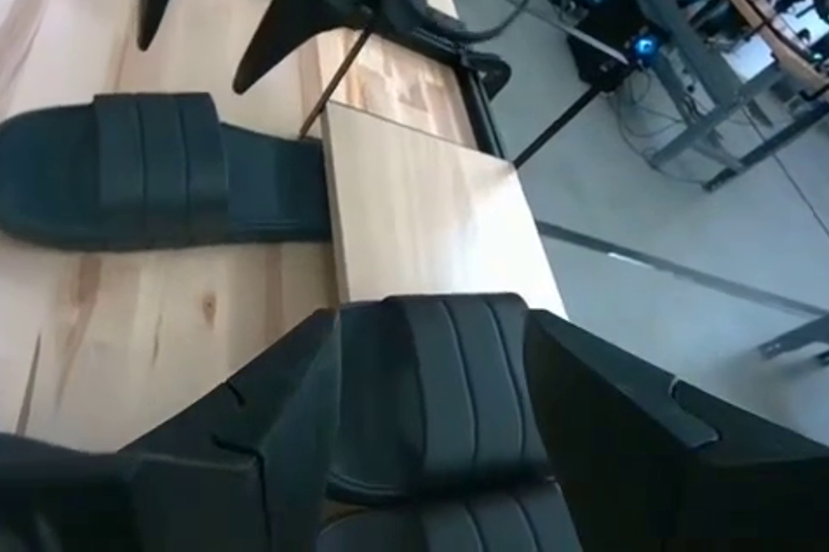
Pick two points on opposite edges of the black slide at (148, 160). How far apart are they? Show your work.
Actual size ~ 9.0 cm
Opposite edges: (146, 95), (153, 248)
Apparent size = sqrt((153 - 146)**2 + (248 - 95)**2) = 153 px
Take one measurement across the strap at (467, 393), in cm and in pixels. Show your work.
Actual size ~ 9.4 cm
Opposite edges: (454, 297), (479, 481)
Apparent size = sqrt((479 - 454)**2 + (481 - 297)**2) = 186 px
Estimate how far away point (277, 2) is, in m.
0.327
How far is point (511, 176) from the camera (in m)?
0.519
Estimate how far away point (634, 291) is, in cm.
234.3
